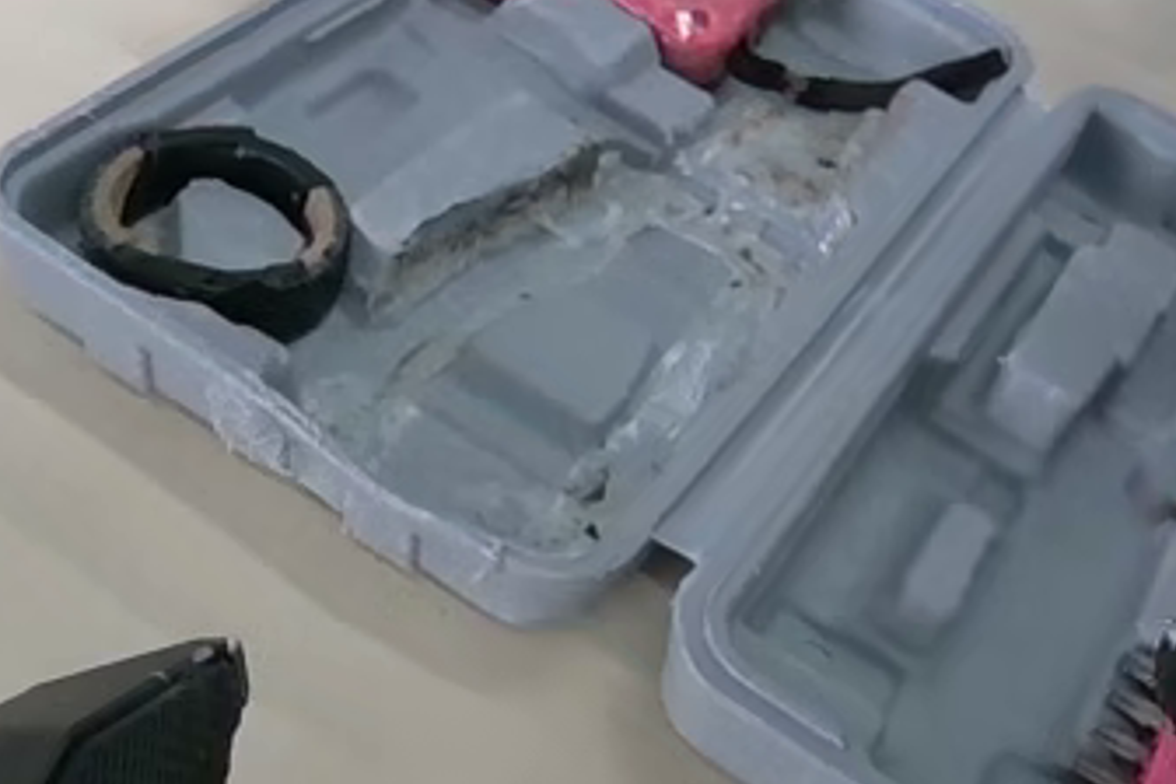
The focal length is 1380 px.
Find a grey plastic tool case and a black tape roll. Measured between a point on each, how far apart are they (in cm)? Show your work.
Grey plastic tool case: at (904, 358), depth ≈ 22.7 cm
Black tape roll: at (281, 302), depth ≈ 21.4 cm
Difference across the image ≈ 10.0 cm
Depth difference = 22.7 - 21.4 = 1.3 cm
Straight-line distance = √(difference across the image² + depth difference²) = √(10.0² + 1.3²) = 10.1 cm
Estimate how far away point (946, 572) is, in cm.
21.5
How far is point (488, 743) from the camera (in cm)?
19.3
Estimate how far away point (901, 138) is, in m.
0.273
